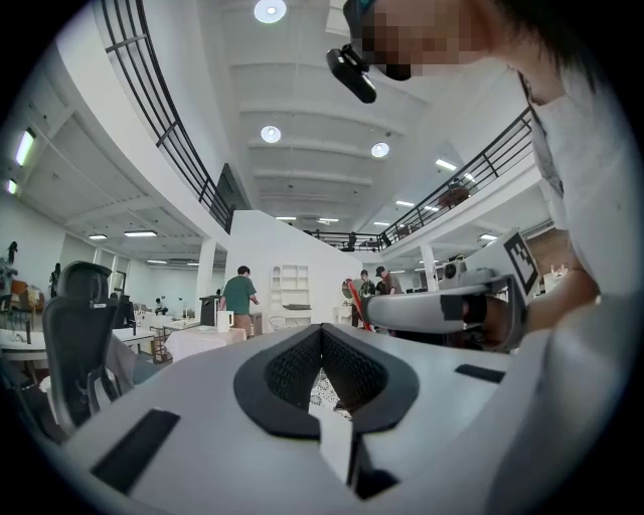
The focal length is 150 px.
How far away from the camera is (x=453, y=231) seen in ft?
10.378

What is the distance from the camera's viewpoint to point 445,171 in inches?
168.46

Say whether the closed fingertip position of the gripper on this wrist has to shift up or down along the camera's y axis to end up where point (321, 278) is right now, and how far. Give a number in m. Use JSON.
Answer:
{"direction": "down", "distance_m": 0.579}

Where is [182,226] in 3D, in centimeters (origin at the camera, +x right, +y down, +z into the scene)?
(-305.1, -61.2, 265.2)

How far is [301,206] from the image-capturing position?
682.5 centimetres

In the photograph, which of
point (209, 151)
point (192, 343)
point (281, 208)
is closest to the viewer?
point (192, 343)

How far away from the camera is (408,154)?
13.661 ft

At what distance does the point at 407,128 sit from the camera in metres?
3.425

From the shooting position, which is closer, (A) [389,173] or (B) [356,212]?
(A) [389,173]

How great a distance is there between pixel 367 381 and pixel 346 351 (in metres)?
0.021

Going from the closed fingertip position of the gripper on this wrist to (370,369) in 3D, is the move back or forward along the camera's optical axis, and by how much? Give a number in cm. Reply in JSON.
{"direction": "back", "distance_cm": 4.9}

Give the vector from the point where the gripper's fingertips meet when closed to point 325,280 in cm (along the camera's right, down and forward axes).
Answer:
(11.7, 63.6, 391.7)

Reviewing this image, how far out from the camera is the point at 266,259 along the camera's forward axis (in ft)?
12.535

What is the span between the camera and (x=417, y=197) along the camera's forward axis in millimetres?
5600

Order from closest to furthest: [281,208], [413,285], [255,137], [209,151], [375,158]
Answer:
1. [209,151]
2. [255,137]
3. [375,158]
4. [413,285]
5. [281,208]

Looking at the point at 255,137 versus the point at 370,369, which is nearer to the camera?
the point at 370,369

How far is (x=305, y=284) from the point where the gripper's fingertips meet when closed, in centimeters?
384.2

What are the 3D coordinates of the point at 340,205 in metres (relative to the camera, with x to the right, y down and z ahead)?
(0.923, -2.286, 6.887)

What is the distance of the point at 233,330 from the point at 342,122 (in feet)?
17.521

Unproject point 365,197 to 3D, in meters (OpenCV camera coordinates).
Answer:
(2.011, -2.552, 6.432)

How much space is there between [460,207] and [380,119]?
3.197 m

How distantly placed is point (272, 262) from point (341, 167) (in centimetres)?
405.6

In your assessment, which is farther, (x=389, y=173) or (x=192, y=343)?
(x=389, y=173)

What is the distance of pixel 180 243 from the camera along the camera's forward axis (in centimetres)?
330.2

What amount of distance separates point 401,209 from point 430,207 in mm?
2093

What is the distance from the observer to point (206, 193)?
2.789 m

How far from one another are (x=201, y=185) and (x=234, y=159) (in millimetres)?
1707
